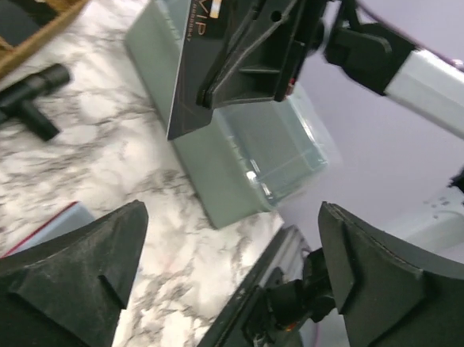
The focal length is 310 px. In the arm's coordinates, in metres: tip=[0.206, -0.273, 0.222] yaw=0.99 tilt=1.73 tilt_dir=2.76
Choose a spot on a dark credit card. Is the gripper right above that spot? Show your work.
Dark credit card: at (210, 12)
Where the gripper would land: (11, 344)
Gap right in the picture: about -0.066 m (measured in the arm's xy plane; from this camera angle, the point appears right of the landing spot)
Gap up in the picture: about 0.085 m
Picture right, in the arm's axes = (cos(yaw), sin(yaw)) = (cos(0.99), sin(0.99)) = (0.549, 0.836)
Picture up, in the arm's axes = (-sin(yaw), cos(yaw)) = (-0.836, 0.549)
Move = gap right * picture right + gap up * picture up = -0.066 * (0.549, 0.836) + 0.085 * (-0.836, 0.549) = (-0.107, -0.009) m
Target = tip + move = (0.206, -0.273) + (-0.107, -0.009) = (0.099, -0.282) m
Length of the move = sqrt((-0.107)^2 + (-0.009)^2) = 0.107 m
Lined up (within 0.02 m)? 0.107 >= 0.02, so no
